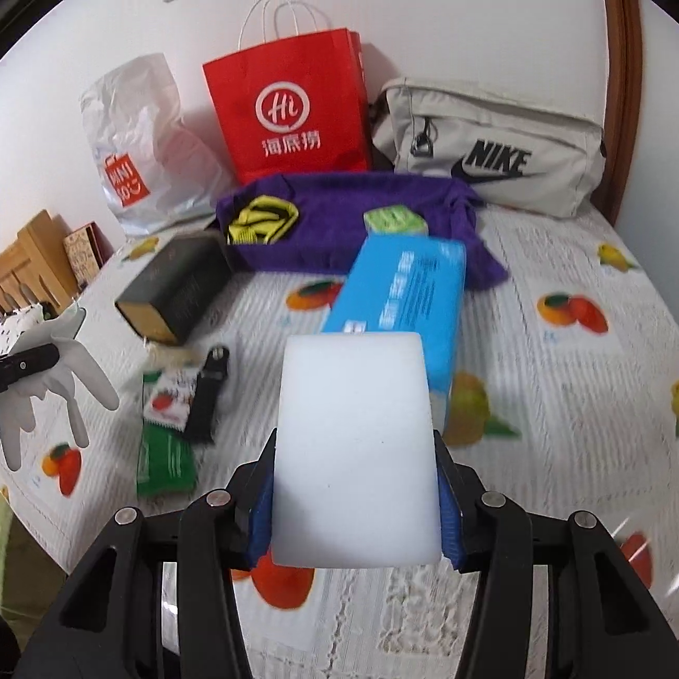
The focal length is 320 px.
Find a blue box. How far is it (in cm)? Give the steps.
Position in the image: (406, 283)
Edge pixels: (326, 321), (456, 336)
Span in the image = √((456 - 326)² + (336 - 321)²) = 131 px
Physical span ≈ 8.5 cm
Distance = focal length × physical span / span in the image = 320 × 8.5 / 131 = 20.8 cm
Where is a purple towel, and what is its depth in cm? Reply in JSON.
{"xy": [368, 191], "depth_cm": 43.8}
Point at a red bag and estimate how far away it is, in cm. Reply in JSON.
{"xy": [290, 100], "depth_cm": 36.0}
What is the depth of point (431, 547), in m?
0.078
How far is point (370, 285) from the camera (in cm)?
22.7
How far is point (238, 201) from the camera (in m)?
0.432
